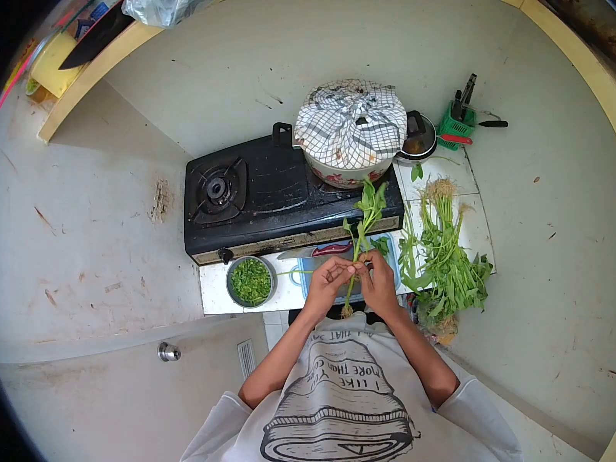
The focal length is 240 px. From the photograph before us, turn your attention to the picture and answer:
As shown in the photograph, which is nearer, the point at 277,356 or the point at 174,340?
the point at 277,356

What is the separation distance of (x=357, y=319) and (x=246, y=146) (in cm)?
65.4

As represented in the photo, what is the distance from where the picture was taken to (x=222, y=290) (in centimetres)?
78.4

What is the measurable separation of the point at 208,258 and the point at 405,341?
640 mm

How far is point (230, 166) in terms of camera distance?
2.331 ft

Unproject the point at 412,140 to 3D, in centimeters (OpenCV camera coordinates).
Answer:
(36.7, -32.9, 74.9)

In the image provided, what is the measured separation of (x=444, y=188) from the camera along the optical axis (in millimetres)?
691

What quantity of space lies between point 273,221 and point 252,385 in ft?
1.445

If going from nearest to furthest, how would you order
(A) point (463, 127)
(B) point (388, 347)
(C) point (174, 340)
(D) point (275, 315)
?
(B) point (388, 347) → (A) point (463, 127) → (C) point (174, 340) → (D) point (275, 315)

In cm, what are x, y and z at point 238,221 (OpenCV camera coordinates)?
(-21.5, -3.0, 70.6)

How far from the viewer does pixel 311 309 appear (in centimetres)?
43.1

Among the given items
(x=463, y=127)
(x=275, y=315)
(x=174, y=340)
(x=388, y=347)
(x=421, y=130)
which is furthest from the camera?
(x=275, y=315)

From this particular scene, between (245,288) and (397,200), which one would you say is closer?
(397,200)

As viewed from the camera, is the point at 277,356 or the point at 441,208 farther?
the point at 441,208

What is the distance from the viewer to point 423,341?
1.289 ft

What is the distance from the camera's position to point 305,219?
66.7 centimetres

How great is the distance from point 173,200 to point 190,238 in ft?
0.508

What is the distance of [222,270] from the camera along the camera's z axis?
2.641ft

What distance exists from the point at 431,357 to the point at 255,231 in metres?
0.566

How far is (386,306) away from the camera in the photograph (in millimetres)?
427

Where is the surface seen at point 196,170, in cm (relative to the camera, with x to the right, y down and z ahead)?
(-41.3, -22.2, 78.0)

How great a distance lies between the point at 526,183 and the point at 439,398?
2.002 ft

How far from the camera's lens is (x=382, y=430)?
0.634 ft
